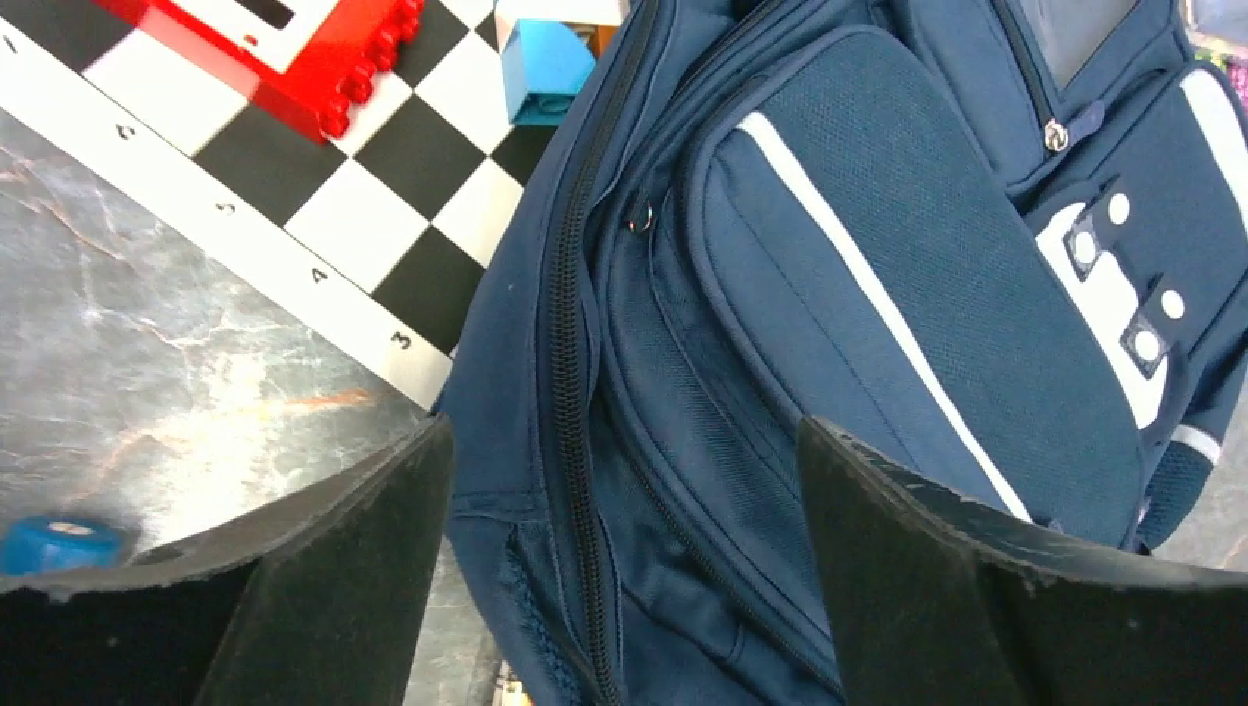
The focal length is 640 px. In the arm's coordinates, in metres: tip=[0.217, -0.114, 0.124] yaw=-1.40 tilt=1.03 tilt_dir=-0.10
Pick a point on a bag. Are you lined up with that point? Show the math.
Bag: at (886, 228)
Where the gripper would land if lowered vertically: (585, 431)
Offset right in the picture ≈ 0.105 m
Offset up in the picture ≈ 0.066 m
Picture right, in the arm's axes = (cos(yaw), sin(yaw)) = (cos(-1.40), sin(-1.40)) = (0.170, -0.985)
Picture up, in the arm's axes = (-sin(yaw), cos(yaw)) = (0.985, 0.170)
Move = offset right × picture right + offset up × picture up = 0.105 × (0.170, -0.985) + 0.066 × (0.985, 0.170) = (0.083, -0.092) m
Target = tip + move = (0.217, -0.114) + (0.083, -0.092) = (0.300, -0.206) m
Distance to move = √(0.083² + (-0.092)²) = 0.124 m
Lined up (within 0.02 m)? 0.124 ≥ 0.02, so no
